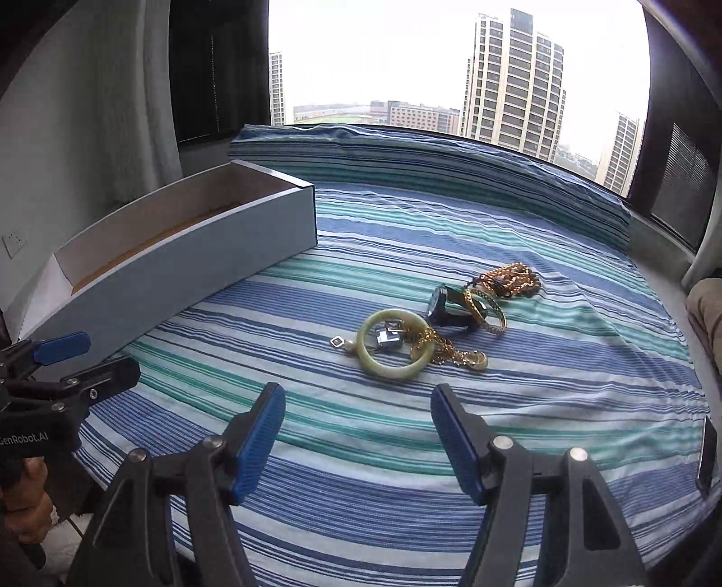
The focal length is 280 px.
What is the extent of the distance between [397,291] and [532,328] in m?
0.187

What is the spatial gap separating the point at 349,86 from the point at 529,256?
69.2 centimetres

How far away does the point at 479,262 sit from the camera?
16.17 inches

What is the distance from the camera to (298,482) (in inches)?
7.33

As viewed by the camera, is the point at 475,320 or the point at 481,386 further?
the point at 475,320

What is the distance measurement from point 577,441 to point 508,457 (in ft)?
0.800

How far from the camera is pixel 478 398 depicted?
242 mm

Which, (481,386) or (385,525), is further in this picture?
(481,386)

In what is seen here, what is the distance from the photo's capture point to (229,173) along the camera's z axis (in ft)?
1.652

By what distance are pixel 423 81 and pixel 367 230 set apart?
1.839 feet

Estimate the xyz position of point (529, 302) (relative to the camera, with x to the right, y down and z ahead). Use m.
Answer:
(0.243, -0.011, 0.343)

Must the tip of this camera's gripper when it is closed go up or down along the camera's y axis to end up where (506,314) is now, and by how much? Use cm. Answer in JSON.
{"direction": "up", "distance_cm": 3.1}

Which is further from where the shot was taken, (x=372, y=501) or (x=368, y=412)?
(x=368, y=412)

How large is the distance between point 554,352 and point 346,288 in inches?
11.09

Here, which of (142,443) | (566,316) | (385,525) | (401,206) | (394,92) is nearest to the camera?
(385,525)

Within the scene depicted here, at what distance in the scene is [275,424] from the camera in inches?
3.99

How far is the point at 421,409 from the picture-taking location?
0.776ft

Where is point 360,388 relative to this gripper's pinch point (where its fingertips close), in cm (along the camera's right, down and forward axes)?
(0.0, 3.6, 12.3)

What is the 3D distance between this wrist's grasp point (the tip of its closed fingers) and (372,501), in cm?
12.2

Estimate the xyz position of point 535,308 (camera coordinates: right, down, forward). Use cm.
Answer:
(25.0, -0.2, 33.6)

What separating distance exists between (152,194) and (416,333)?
1.819 feet

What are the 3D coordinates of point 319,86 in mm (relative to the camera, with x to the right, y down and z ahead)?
(-121, -686, 636)

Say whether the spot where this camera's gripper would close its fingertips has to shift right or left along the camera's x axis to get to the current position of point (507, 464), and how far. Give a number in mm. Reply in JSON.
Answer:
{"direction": "right", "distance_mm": 42}

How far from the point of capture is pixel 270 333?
0.970 ft

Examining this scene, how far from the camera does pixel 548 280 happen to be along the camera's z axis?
38.8 centimetres

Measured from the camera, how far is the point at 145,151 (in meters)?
0.573

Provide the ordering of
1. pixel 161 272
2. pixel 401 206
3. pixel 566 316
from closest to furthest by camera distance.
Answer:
1. pixel 161 272
2. pixel 566 316
3. pixel 401 206
